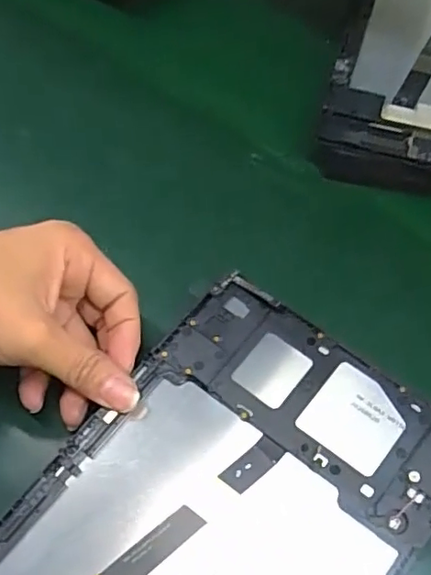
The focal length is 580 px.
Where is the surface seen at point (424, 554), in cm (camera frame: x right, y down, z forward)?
(9.7, 12.4, 24.8)

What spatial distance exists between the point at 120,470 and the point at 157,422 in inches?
1.79

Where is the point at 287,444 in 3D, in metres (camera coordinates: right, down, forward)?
(0.033, 0.072, 0.253)

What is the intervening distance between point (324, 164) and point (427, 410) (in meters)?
0.17

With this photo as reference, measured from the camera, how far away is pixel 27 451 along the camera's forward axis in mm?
288

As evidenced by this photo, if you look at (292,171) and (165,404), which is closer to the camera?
(292,171)

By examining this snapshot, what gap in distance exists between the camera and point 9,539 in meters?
0.23

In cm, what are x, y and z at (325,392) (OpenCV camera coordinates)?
(5.2, 5.1, 26.7)

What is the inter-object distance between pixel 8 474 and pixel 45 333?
0.09m

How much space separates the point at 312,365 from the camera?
10.74 inches

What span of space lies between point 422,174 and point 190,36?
0.23 metres

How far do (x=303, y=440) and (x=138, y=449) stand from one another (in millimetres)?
189

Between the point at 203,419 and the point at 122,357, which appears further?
the point at 203,419

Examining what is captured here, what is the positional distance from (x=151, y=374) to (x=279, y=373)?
60 millimetres

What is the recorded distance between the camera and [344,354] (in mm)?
275

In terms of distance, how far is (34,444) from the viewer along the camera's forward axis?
11.40 inches

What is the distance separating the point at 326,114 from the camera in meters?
0.36

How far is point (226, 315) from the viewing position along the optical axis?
28.8 cm

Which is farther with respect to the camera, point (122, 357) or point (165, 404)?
point (165, 404)

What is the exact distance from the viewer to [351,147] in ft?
1.16

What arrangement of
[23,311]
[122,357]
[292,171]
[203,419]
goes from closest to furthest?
[23,311] < [122,357] < [292,171] < [203,419]

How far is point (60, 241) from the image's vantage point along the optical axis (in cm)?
27.0

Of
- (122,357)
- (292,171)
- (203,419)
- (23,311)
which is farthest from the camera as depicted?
(203,419)
